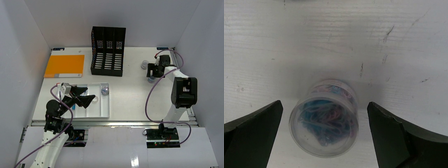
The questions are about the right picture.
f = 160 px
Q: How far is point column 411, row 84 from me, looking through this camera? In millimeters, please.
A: 169 millimeters
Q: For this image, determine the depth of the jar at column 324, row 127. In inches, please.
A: 5.4 inches
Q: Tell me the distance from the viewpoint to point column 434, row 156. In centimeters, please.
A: 5.6 centimeters
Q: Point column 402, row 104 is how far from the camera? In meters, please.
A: 0.176 meters
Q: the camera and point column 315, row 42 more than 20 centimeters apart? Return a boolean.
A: False
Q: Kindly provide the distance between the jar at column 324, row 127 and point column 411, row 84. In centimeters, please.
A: 10.1 centimeters
